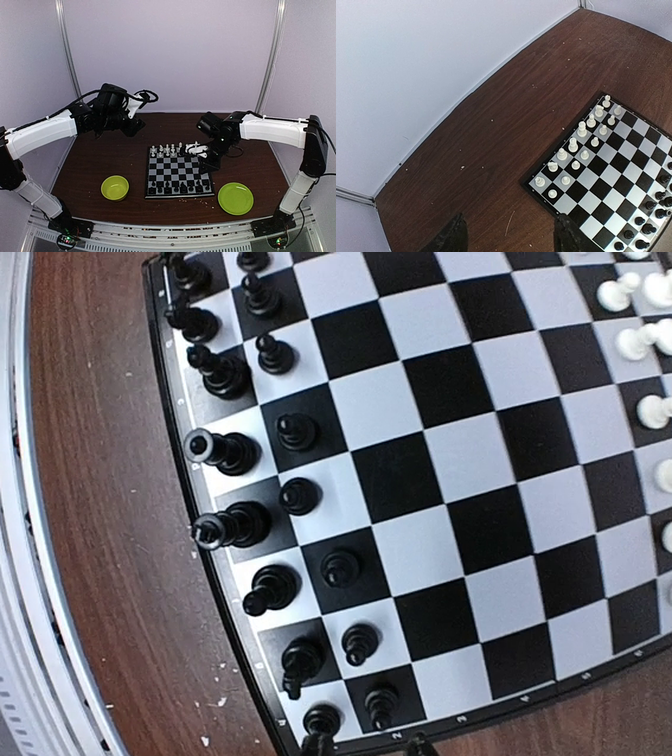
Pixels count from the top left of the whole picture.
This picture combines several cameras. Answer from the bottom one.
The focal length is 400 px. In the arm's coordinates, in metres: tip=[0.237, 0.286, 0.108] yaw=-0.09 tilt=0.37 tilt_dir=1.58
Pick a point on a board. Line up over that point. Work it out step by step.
Board: at (444, 460)
Spot straight below the gripper: (374, 654)
Gap right in the picture ≈ 0.031 m
Gap up in the picture ≈ 0.080 m
Picture right, in the arm's axes = (cos(yaw), sin(yaw)) = (cos(-0.09), sin(-0.09)) = (0.996, -0.090)
Picture up, in the arm's axes = (-sin(yaw), cos(yaw)) = (0.090, 0.996)
Move = gap right · picture right + gap up · picture up = 0.031 · (0.996, -0.090) + 0.080 · (0.090, 0.996) = (0.038, 0.077) m
Target = tip + move = (0.237, 0.286) + (0.038, 0.077) = (0.275, 0.363) m
Distance to move = √(0.038² + 0.077²) = 0.086 m
Lined up before the move (within 0.02 m)? 0.086 ≥ 0.02, so no
